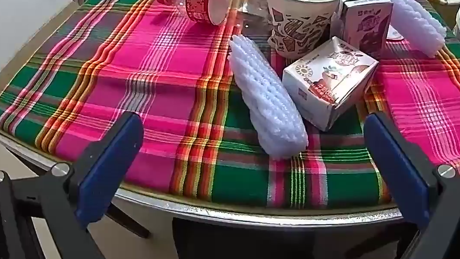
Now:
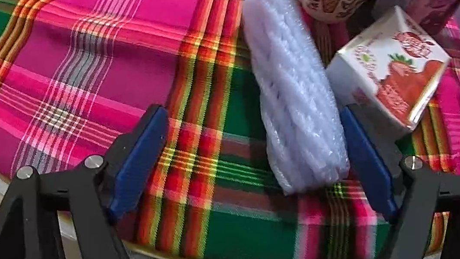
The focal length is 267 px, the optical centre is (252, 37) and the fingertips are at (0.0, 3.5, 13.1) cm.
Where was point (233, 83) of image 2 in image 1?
[230, 99]
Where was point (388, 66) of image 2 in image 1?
[322, 74]
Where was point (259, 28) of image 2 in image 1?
[236, 70]
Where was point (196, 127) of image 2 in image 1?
[208, 125]
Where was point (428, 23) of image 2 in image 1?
[367, 43]
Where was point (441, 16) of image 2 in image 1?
[376, 35]
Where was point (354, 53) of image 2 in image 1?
[295, 69]
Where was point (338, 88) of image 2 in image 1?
[292, 93]
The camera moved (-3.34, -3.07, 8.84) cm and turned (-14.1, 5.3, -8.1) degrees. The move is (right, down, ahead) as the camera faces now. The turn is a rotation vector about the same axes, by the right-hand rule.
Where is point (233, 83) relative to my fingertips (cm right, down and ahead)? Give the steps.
In image 1: (230, 99)
Lens distortion: small
Corrected for the turn = (230, 99) rotated by (14.1, -5.3, 8.1) degrees = (202, 27)
Shift in y = 27 - 83 = -56 px
Pixels from centre = 27 - 37 = -10 px
Depth = (focal length * move down - pixels from centre * move ahead) / shift = (267 * (-3.07) - (-10) * 8.84) / (-56) = (-819.69 - (-88.4)) / (-56) = -731.29 / (-56) = 13.1 cm
Right of the camera = (x - centre x) * depth / focal length = (233 - 252) * 13.1 / 267 = -0.9 cm
Down from the camera = (y - centre y) * depth / focal length = (83 - 37) * 13.1 / 267 = 2.3 cm
Offset = (right, down, depth) - fingertips = (-0.9, 2.3, 13.1) - (0.0, 3.5, 13.1) = (-0.9, -1.2, 0.0) cm
If I closed now, would that point be between the fingertips? maybe
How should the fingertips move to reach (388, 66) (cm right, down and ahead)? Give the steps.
In image 1: (322, 74)
Lens distortion: too large to triangulate
Estimated depth ~ 12.0 cm
Right of the camera ~ 6.8 cm
Down from the camera ~ 1.4 cm
Offset = (right, down, depth) - fingertips = (6.8, 1.4, 12.0) - (0.0, 3.5, 13.1) = (6.8, -2.1, -1.1) cm
If I closed now, would that point be between the fingertips? no
